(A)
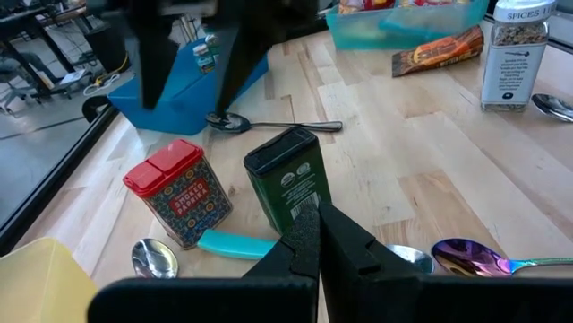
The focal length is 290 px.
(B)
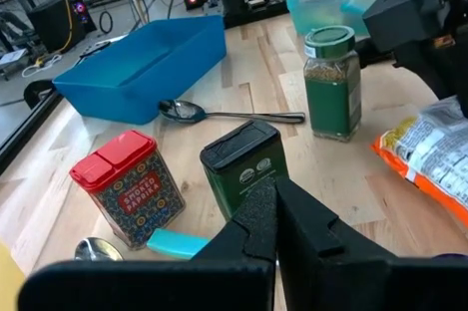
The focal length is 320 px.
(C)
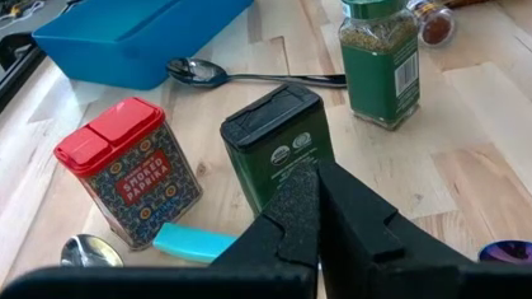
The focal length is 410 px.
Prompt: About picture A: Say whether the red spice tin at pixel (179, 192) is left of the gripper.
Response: yes

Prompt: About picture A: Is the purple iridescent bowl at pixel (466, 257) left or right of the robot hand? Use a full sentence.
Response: To reach the purple iridescent bowl at pixel (466, 257), the hand has to go right.

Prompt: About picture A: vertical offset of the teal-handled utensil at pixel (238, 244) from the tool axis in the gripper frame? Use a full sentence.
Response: Looking through the wrist camera, the vertical separation between the gripper's forward line and the teal-handled utensil at pixel (238, 244) is 9.7 cm down.

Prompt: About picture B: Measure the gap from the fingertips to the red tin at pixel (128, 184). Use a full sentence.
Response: From the end effector fingertips to the red tin at pixel (128, 184) it is 18.1 cm.

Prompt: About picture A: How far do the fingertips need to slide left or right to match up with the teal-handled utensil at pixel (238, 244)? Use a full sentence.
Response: The lateral move that lines the hand up with the teal-handled utensil at pixel (238, 244) is 5.5 cm to the left.

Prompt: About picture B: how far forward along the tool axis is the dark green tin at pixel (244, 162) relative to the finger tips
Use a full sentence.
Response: Projected onto the approach axis, the distance from the fingertips to the dark green tin at pixel (244, 162) comes to 11.2 cm.

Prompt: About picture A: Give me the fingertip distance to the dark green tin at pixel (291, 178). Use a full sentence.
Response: The Euclidean distance from the gripper fingertips to the dark green tin at pixel (291, 178) is 11.6 cm.

